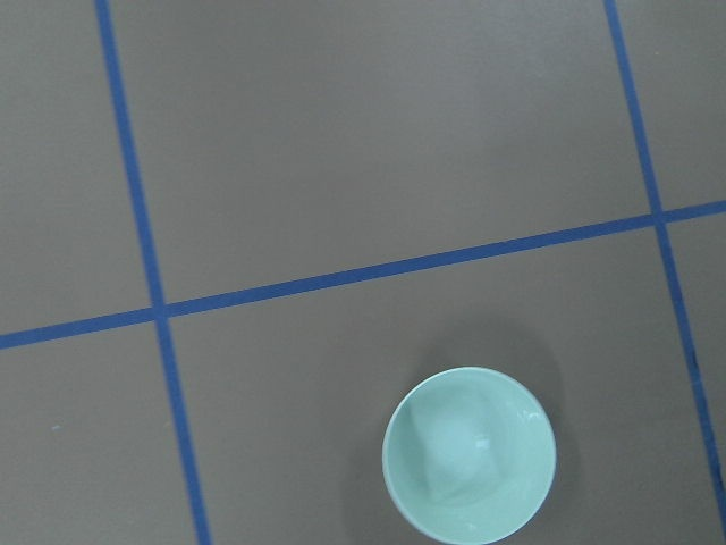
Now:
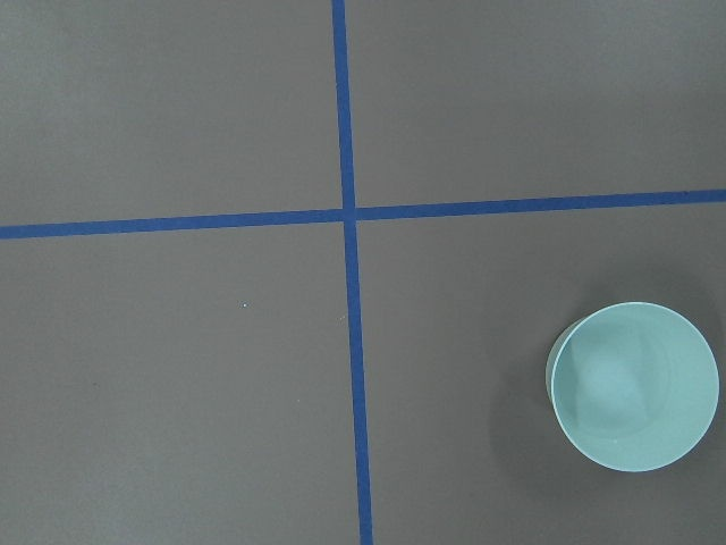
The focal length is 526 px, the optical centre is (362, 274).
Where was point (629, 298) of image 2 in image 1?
[463, 356]
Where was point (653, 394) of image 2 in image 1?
[501, 451]
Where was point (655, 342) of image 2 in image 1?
[494, 398]
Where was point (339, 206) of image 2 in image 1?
[147, 304]
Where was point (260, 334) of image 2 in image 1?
[75, 458]
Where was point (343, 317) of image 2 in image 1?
[166, 424]
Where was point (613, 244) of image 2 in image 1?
[439, 304]
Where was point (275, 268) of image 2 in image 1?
[83, 383]
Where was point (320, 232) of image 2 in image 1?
[129, 336]
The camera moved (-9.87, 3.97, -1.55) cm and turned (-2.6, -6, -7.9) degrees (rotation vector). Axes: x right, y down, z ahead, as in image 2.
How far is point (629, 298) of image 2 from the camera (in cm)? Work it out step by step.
Match in image 1: (463, 356)
Lens distortion: small
Corrected for the turn = (463, 356) rotated by (2.6, 6, 7.9) degrees = (509, 351)
Disparity in x = 509 - 629 = -120 px
Pixels from centre = 509 - 362 = 147 px
Depth = (focal length · move right - pixels from centre · move ahead) / disparity = (526 · (-9.87) - 147 · (-1.55)) / (-120) = (-5191.62 - (-227.85)) / (-120) = -4963.77 / (-120) = 41.4 cm
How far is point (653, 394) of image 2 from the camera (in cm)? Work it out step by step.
Match in image 1: (501, 451)
Lens distortion: small
Corrected for the turn = (501, 451) rotated by (2.6, 6, 7.9) degrees = (534, 451)
Disparity in x = 534 - 653 = -119 px
Pixels from centre = 534 - 362 = 172 px
Depth = (focal length · move right - pixels from centre · move ahead) / disparity = (526 · (-9.87) - 172 · (-1.55)) / (-119) = (-5191.62 - (-266.6)) / (-119) = -4925.02 / (-119) = 41.4 cm
